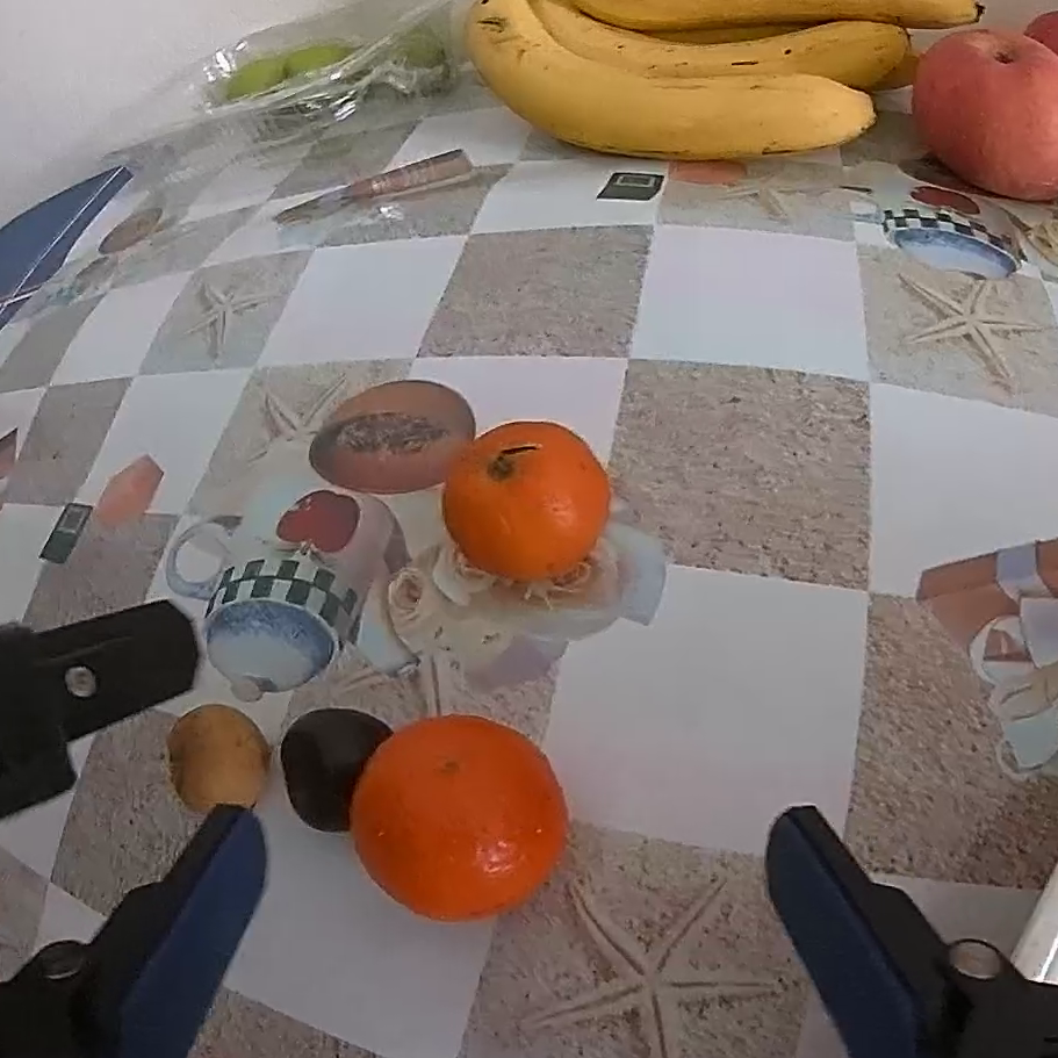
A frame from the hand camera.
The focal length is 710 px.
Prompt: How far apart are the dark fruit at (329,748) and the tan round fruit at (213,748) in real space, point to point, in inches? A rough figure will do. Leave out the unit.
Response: 1

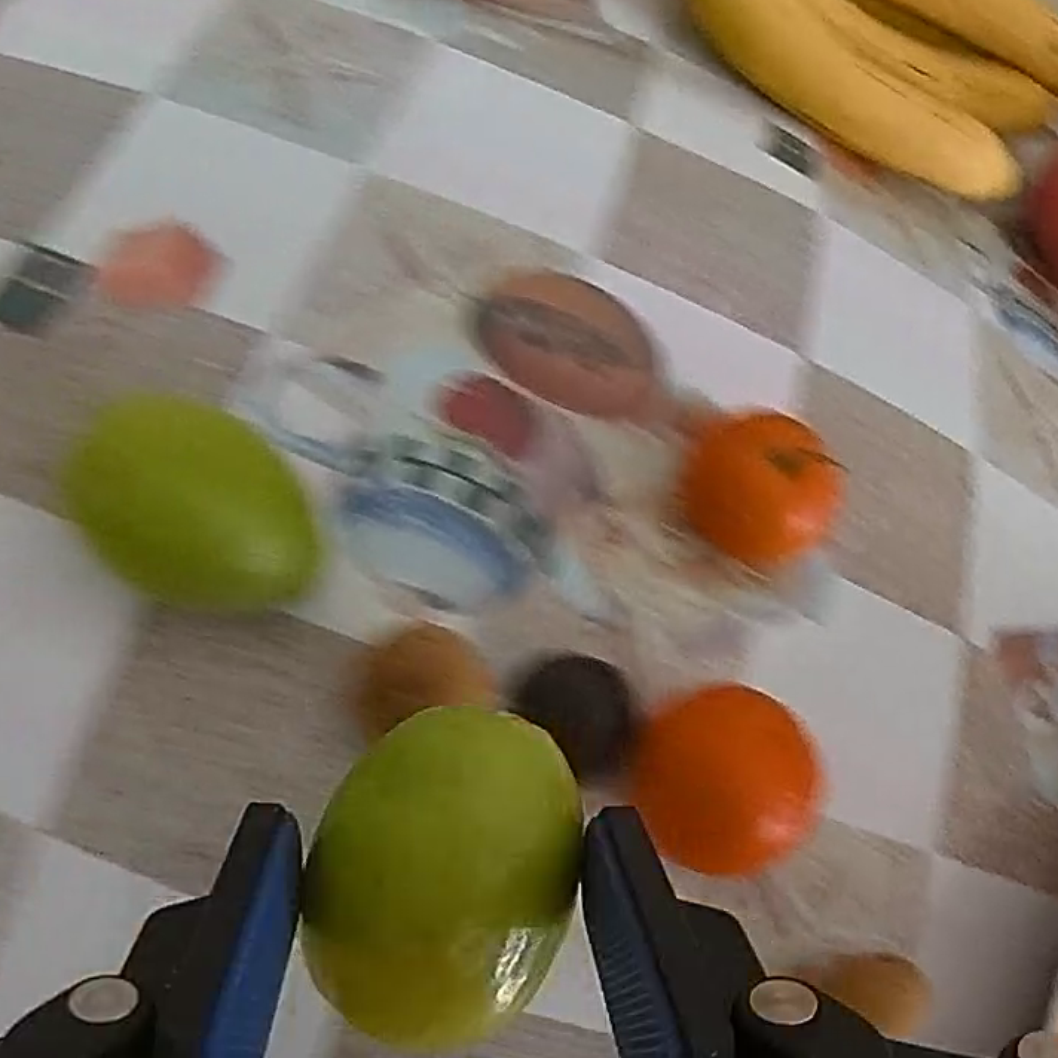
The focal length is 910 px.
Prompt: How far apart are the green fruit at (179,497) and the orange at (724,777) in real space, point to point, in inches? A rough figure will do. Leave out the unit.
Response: 4

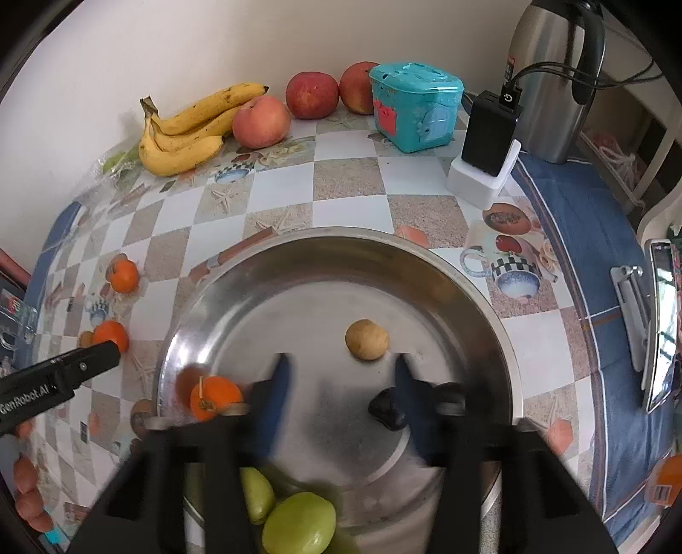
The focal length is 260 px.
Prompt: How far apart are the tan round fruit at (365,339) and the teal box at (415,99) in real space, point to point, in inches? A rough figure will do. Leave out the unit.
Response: 8

